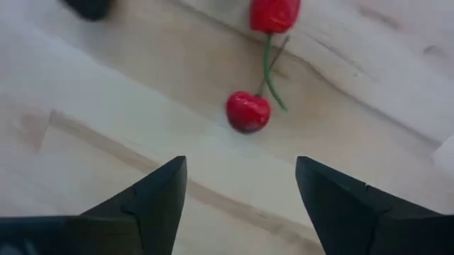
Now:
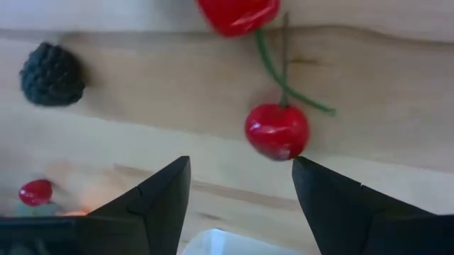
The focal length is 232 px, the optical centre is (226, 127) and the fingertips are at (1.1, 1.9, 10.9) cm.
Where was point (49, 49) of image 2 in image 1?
out of view
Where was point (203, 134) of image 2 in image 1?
[181, 102]
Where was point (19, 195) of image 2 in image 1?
out of view
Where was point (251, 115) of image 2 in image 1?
[236, 94]
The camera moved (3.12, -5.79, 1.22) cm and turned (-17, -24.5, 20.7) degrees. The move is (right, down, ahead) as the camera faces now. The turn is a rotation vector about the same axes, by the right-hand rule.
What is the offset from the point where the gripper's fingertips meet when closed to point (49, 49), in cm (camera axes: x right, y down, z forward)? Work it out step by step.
Match in image 1: out of view, so can't triangulate
Estimated depth ≈ 9.5 cm
Right of the camera = (x − centre x) × depth ÷ focal length = (49 − 226) × 9.5 ÷ 232 = -7.2 cm
Down from the camera = (y − centre y) × depth ÷ focal length = (49 − 127) × 9.5 ÷ 232 = -3.2 cm
From the fingertips = (right, down, depth) − fingertips = (-7.2, -3.2, 9.5) − (1.1, 1.9, 10.9) = (-8.3, -5.1, -1.4) cm
If I closed now, would that point be between the fingertips? no
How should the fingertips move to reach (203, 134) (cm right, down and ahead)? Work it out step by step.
Match in image 1: (181, 102)
Lens distortion: small
Without the rotation = (181, 102) rotated by (17, 24.5, -20.7) degrees = (261, 29)
Shift in y = 29 − 134 = -105 px
Pixels from centre = 29 − 127 = -98 px
Depth = (focal length × move down − pixels from centre × move ahead) ÷ shift = (232 × (-5.79) − (-98) × 1.22) ÷ (-105) = (-1343.28 − (-119.56)) ÷ (-105) = -1223.72 ÷ (-105) = 11.7 cm
Right of the camera = (x − centre x) × depth ÷ focal length = (203 − 226) × 11.7 ÷ 232 = -1.2 cm
Down from the camera = (y − centre y) × depth ÷ focal length = (134 − 127) × 11.7 ÷ 232 = 0.4 cm
From the fingertips = (right, down, depth) − fingertips = (-1.2, 0.4, 11.7) − (1.1, 1.9, 10.9) = (-2.3, -1.5, 0.8) cm
If I closed now, would that point be between the fingertips? maybe
